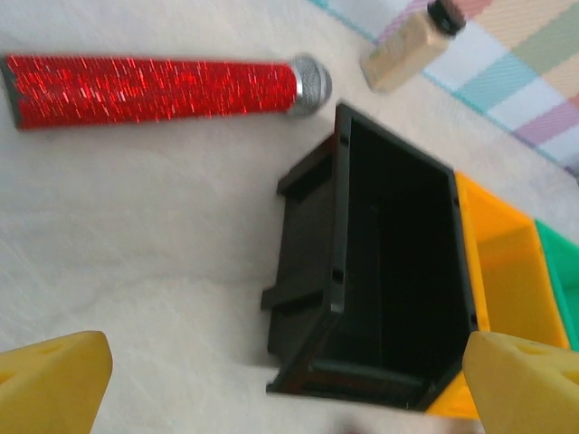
Input: Which horizontal direction does the black bin @ (371, 305) take toward the glittery red microphone in this image, right or left?
Output: Left
Input: Picture the gripper moving 80 mm forward the way it points: would its fingertips end up past the black bin @ (371, 305)?
Output: No
Input: The glittery red microphone remains still. In the picture, must the black bin @ (371, 305) travel down or up to get to it?
Output: Up
Input: Judging by depth from the camera, is the glittery red microphone farther or closer than the black bin @ (371, 305)?
Output: Closer
